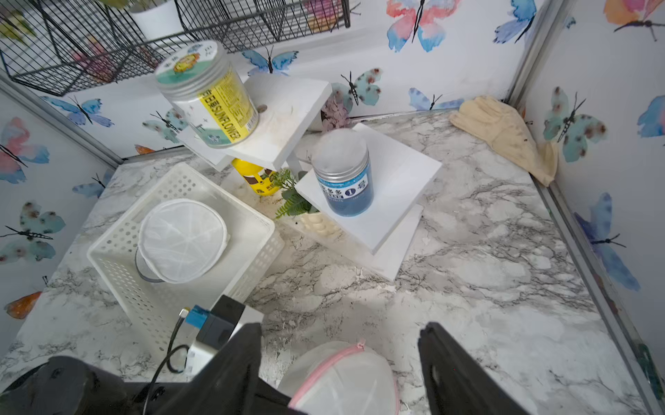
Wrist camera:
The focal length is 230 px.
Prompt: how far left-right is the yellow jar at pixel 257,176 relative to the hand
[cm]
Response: To line the gripper up with the yellow jar at pixel 257,176, it needs to move 16.2 centimetres left.

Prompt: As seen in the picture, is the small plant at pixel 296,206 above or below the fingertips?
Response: In the picture, the small plant at pixel 296,206 is above the fingertips.

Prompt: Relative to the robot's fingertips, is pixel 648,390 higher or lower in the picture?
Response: In the picture, pixel 648,390 appears lower than the robot's fingertips.

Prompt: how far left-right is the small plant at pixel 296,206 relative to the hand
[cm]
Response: To line the gripper up with the small plant at pixel 296,206, it needs to move 6.3 centimetres left.

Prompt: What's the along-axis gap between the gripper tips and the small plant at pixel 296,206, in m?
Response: To be level with the small plant at pixel 296,206, the gripper must still advance 0.269 metres.

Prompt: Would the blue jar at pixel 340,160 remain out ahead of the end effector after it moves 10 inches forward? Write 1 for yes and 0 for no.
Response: 0

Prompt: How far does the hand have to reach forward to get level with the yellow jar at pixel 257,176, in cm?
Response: The forward offset of the yellow jar at pixel 257,176 from the gripper's fingertips along the approach axis is 39.0 centimetres.

